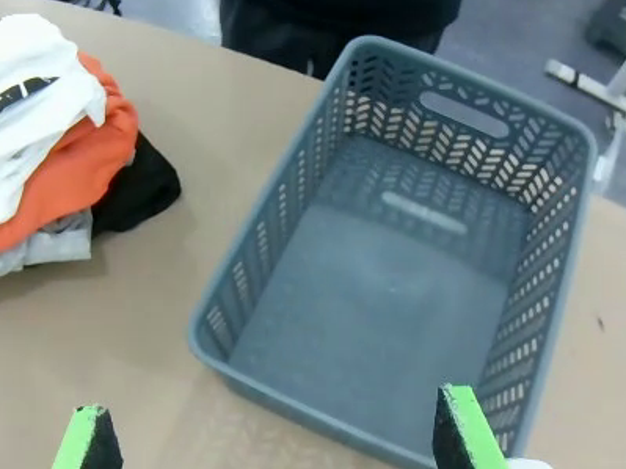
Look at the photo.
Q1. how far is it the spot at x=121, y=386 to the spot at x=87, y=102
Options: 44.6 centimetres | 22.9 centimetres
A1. 22.9 centimetres

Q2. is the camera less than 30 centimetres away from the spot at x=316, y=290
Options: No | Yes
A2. No

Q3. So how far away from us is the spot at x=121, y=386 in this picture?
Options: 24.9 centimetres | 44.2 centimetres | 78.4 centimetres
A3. 44.2 centimetres

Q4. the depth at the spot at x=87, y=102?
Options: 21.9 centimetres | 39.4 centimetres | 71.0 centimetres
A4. 39.4 centimetres

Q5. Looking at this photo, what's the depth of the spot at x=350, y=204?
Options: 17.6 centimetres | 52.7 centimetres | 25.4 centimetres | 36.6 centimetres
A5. 52.7 centimetres

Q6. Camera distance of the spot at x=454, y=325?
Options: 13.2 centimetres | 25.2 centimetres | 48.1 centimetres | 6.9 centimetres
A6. 48.1 centimetres

